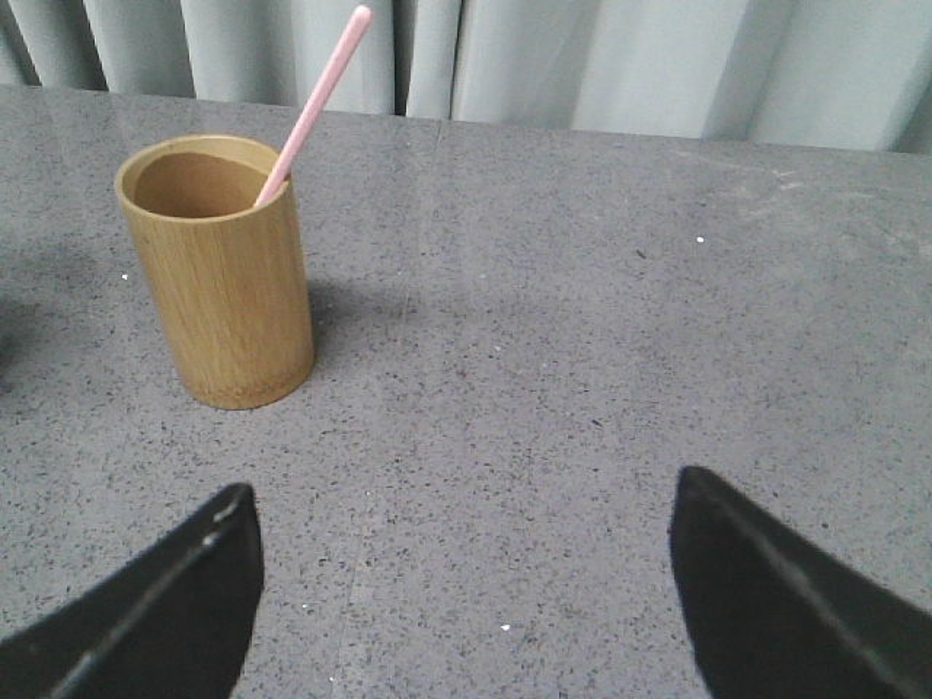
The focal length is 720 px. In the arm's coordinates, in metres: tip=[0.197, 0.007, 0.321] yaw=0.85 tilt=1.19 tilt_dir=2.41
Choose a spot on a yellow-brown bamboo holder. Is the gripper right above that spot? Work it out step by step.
Yellow-brown bamboo holder: at (222, 261)
Where the gripper would land: below the picture
Error right in the picture: about -0.113 m
Error up in the picture: about 0.203 m
Picture right, in the arm's axes = (cos(yaw), sin(yaw)) = (cos(0.85), sin(0.85)) = (0.660, 0.751)
Picture up, in the arm's axes = (-sin(yaw), cos(yaw)) = (-0.751, 0.660)
Move = error right * picture right + error up * picture up = -0.113 * (0.660, 0.751) + 0.203 * (-0.751, 0.660) = (-0.227, 0.049) m
Goal = tip + move = (0.197, 0.007) + (-0.227, 0.049) = (-0.030, 0.056) m
Distance to move = sqrt((-0.227)^2 + 0.049^2) = 0.232 m
Lined up (within 0.02 m)? 0.232 >= 0.02, so no
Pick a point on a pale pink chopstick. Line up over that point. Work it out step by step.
Pale pink chopstick: at (286, 159)
Where the gripper would land: below the picture
Error right in the picture: about -0.085 m
Error up in the picture: about 0.241 m
Picture right, in the arm's axes = (cos(yaw), sin(yaw)) = (cos(0.85), sin(0.85)) = (0.660, 0.751)
Picture up, in the arm's axes = (-sin(yaw), cos(yaw)) = (-0.751, 0.660)
Move = error right * picture right + error up * picture up = -0.085 * (0.660, 0.751) + 0.241 * (-0.751, 0.660) = (-0.237, 0.095) m
Goal = tip + move = (0.197, 0.007) + (-0.237, 0.095) = (-0.040, 0.102) m
Distance to move = sqrt((-0.237)^2 + 0.095^2) = 0.255 m
Already lined up (within 0.02 m)? 0.255 >= 0.02, so no
